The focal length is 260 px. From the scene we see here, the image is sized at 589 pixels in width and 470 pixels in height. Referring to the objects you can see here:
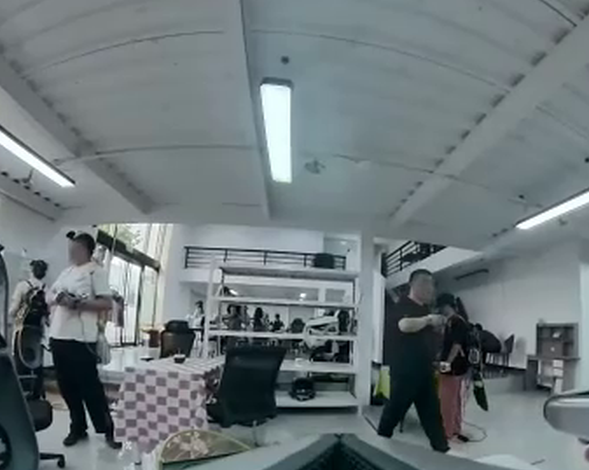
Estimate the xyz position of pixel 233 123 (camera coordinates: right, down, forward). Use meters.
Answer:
(-0.580, -1.057, 2.550)

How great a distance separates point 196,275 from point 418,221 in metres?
4.509

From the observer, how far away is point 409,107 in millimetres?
2103

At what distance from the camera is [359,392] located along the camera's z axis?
3.120m

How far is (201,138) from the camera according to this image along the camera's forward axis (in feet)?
9.117

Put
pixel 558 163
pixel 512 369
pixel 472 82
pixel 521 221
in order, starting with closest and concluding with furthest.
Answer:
1. pixel 472 82
2. pixel 558 163
3. pixel 521 221
4. pixel 512 369

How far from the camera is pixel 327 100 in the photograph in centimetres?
220.7

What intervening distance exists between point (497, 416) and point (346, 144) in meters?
3.732

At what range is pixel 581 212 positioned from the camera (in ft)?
8.607

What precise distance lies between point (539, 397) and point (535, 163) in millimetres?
3739

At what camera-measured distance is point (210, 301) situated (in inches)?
124.28

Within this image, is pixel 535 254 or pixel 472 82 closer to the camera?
pixel 472 82

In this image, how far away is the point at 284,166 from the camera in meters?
2.523

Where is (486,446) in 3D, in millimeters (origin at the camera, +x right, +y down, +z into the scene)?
(1771, 1894, 1509)

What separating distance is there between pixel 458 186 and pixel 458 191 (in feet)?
0.449

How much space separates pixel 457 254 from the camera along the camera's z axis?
16.543ft

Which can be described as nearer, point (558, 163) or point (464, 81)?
point (464, 81)

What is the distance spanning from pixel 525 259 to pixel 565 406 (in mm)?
6043

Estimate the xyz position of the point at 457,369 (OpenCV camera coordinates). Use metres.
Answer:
(1.581, 1.258, 2.023)

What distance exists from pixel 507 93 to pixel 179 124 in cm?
283.2

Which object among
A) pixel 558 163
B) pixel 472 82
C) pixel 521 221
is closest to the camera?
pixel 472 82

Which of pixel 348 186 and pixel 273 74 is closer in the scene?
pixel 273 74

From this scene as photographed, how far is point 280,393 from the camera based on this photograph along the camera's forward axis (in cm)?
310.8
